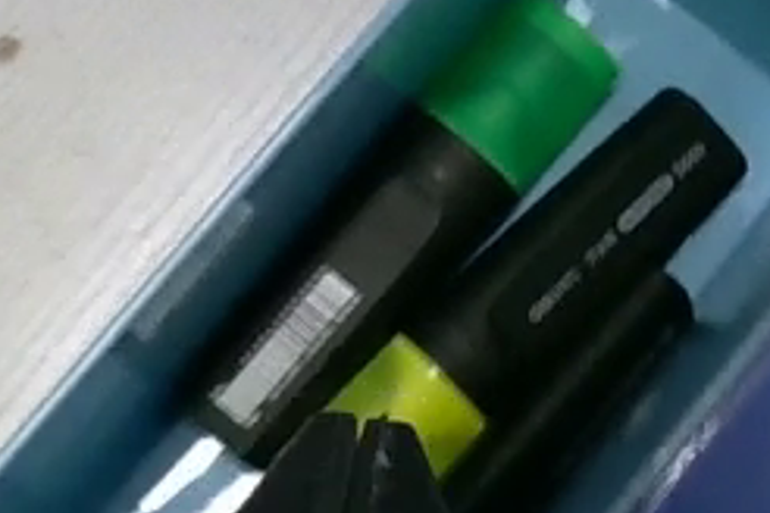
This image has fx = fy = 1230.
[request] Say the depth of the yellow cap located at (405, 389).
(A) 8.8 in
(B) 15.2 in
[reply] A
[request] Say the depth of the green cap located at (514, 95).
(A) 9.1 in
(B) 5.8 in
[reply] A
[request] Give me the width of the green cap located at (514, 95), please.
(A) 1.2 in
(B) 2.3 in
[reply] A
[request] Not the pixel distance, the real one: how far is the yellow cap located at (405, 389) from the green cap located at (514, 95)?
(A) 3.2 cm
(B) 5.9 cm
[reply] B
